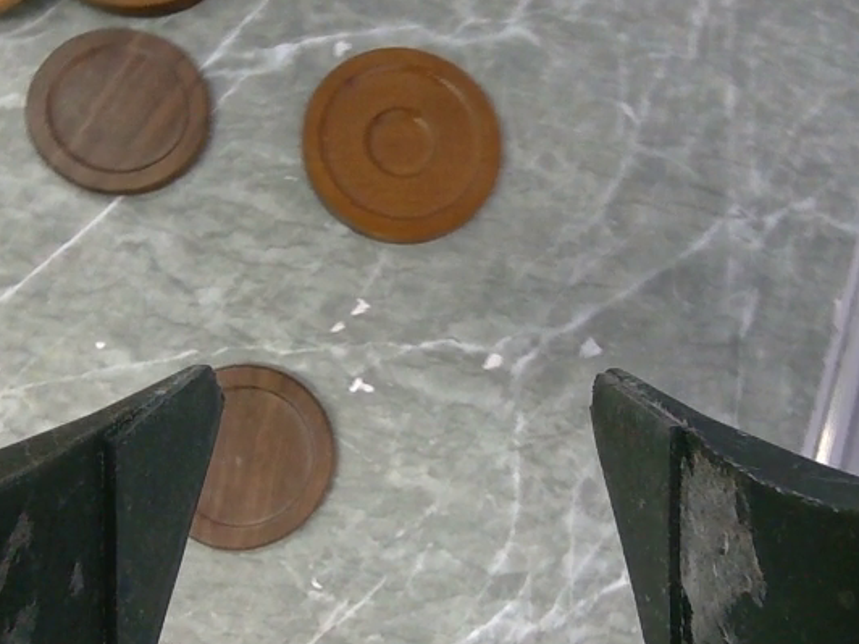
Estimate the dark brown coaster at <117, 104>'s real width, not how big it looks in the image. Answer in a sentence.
To grasp the dark brown coaster at <117, 104>, the gripper must open about 9.0 centimeters.
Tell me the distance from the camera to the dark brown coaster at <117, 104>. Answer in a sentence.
Measured from the camera, the dark brown coaster at <117, 104> is 32.6 centimeters away.
